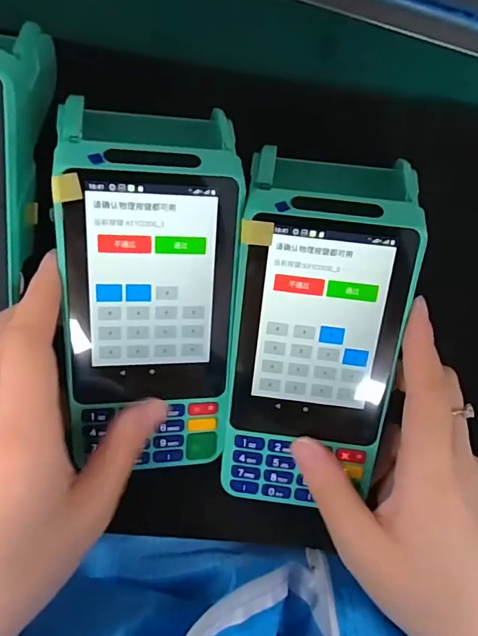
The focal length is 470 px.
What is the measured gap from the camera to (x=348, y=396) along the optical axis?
218mm

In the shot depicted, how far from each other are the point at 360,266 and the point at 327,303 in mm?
21

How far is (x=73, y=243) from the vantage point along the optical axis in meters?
0.188

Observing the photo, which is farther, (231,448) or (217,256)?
(231,448)

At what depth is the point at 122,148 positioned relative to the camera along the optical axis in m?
0.187

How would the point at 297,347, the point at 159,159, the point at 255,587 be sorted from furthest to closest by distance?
1. the point at 255,587
2. the point at 297,347
3. the point at 159,159

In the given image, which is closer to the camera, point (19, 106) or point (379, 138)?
point (19, 106)

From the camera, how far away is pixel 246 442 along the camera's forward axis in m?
0.226

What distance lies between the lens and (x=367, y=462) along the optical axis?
8.84 inches

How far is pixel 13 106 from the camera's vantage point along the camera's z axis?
18.5 centimetres

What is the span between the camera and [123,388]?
21.6 centimetres

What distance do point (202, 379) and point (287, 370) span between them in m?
0.041

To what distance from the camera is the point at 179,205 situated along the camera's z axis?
193 millimetres

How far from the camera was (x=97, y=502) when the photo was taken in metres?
0.191

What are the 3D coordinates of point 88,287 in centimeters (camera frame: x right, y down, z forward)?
(-6.3, -1.2, 19.6)

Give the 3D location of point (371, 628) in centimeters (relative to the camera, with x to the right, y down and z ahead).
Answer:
(6.7, 15.6, 23.7)

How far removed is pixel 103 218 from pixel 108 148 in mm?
27

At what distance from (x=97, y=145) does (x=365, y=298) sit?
0.410 feet

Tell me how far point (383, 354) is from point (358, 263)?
44 millimetres

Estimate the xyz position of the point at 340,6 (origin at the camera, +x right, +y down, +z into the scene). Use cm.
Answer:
(5.8, -17.6, 26.7)

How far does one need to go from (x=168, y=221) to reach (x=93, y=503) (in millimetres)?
118

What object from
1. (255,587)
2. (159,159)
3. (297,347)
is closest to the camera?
(159,159)

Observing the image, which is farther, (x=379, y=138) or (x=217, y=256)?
(x=379, y=138)
